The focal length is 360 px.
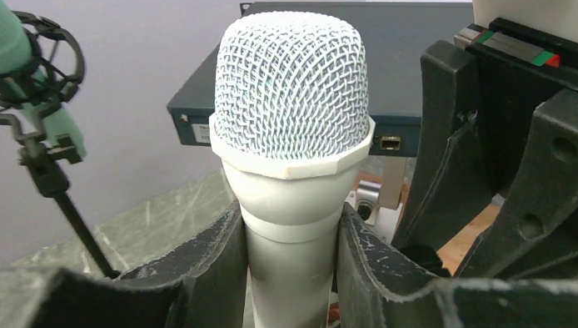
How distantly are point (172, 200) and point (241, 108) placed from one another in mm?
624

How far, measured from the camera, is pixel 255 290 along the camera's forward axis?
14.0 centimetres

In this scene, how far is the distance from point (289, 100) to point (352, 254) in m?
0.041

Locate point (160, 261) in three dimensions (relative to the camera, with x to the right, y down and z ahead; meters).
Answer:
(-0.030, 0.023, 0.086)

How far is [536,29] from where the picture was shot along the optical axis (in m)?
0.112

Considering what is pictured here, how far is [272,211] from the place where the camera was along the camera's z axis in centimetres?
10.2

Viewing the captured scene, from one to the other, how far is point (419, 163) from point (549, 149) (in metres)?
0.058

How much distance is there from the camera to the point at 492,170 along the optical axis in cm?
16.5

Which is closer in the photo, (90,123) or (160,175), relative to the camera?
(90,123)

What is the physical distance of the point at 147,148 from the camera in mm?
627

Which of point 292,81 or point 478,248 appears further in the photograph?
point 478,248

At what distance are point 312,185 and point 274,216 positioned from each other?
16mm

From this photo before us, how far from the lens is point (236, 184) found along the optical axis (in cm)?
10.1

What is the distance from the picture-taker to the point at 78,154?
0.936 feet

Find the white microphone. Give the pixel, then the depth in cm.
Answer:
[292,122], 8.8 cm

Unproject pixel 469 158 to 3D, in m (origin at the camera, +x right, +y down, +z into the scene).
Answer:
(0.078, -0.002, 0.150)

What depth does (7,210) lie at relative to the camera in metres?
0.548

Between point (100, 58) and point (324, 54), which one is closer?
point (324, 54)
